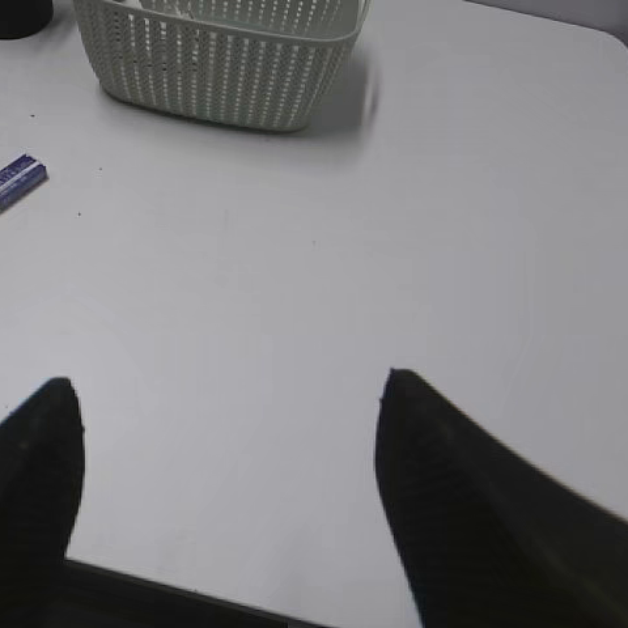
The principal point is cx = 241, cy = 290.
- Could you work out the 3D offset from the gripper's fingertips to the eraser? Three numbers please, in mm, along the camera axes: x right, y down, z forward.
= (-151, -94, 307)
